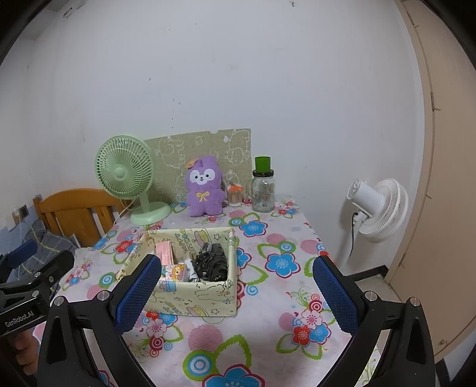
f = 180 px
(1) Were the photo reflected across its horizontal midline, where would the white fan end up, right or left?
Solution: Right.
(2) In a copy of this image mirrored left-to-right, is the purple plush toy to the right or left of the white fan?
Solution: Right.
